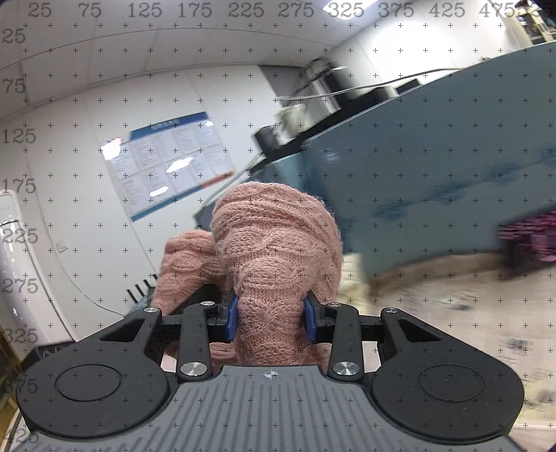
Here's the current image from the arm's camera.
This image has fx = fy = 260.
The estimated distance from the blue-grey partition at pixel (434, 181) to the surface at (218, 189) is 2.4 metres.
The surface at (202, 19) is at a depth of 1.7 metres.
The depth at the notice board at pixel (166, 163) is 2.2 metres.
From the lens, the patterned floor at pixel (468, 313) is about 0.2 metres away.
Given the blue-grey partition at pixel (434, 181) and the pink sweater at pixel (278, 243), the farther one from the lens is the blue-grey partition.
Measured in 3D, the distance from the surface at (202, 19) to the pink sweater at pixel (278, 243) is 2.6 metres.
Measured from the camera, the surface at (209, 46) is 2.2 metres away.
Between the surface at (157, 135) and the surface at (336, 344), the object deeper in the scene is the surface at (157, 135).
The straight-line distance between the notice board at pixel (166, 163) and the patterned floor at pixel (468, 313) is 2.4 metres.
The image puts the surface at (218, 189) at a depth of 2.5 metres.
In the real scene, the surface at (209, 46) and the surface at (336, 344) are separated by 3.1 metres, point to point.
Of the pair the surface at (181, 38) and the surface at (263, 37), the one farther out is the surface at (263, 37).
